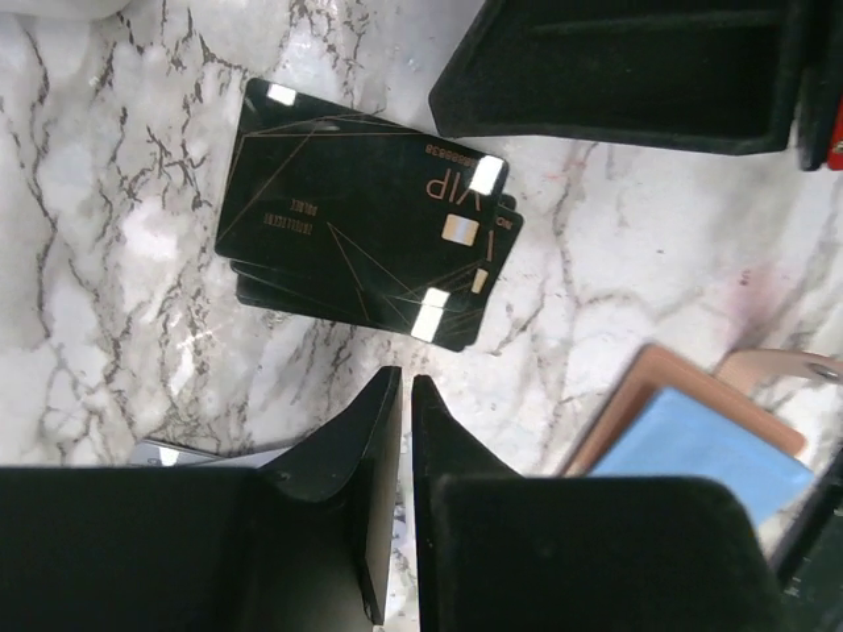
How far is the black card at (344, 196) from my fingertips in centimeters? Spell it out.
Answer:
Six centimetres
